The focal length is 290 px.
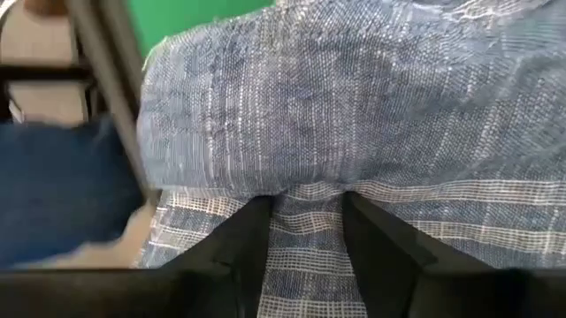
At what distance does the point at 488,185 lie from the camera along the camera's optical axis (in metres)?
0.096

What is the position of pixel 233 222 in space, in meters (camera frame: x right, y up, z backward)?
(-0.013, -0.016, -0.077)

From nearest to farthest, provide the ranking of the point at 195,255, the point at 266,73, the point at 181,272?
the point at 181,272 → the point at 195,255 → the point at 266,73

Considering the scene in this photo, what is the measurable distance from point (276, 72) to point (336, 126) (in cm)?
2.4

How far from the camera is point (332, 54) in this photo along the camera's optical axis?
8.0cm

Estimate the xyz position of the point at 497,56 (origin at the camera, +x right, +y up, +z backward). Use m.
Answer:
(0.059, 0.029, -0.078)

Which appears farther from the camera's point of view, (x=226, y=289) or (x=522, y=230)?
(x=522, y=230)

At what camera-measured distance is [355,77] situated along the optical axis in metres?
0.082

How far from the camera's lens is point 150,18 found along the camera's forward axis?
0.091m

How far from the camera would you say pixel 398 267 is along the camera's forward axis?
0.071m

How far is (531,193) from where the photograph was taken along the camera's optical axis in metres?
0.094

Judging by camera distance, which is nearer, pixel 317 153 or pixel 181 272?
pixel 181 272

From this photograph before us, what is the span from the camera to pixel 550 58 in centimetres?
7.8

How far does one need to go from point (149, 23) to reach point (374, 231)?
0.312ft

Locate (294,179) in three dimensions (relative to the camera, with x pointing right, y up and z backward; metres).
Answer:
(0.004, -0.006, -0.097)

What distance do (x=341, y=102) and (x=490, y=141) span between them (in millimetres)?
48

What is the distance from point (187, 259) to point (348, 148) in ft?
0.187

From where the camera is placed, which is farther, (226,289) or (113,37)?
(113,37)

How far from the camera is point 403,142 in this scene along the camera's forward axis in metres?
0.090

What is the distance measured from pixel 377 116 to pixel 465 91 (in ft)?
0.082

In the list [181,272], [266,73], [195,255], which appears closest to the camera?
[181,272]

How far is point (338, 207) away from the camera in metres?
0.105

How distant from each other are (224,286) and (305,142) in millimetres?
52
